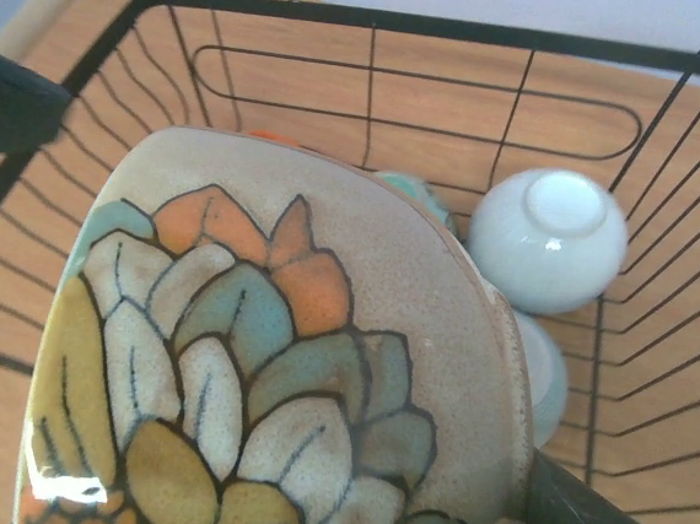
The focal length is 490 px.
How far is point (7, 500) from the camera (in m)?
0.362
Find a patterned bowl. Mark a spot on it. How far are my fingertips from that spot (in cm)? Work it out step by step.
Where the fingertips would meet: pixel (322, 462), depth: about 9.5 cm
Patterned bowl: pixel (278, 399), depth: about 6.2 cm
Ahead = object depth - fingertip depth = 6.2 - 9.5 = -3.3 cm
Right of the fingertips: about -0.6 cm
Down from the fingertips: about -2.0 cm
Distance = sqrt(ahead^2 + right^2 + down^2) = sqrt((-3.3)^2 + (-0.6)^2 + (-2.0)^2) = 3.9 cm
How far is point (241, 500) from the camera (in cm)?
5.9
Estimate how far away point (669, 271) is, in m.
0.399
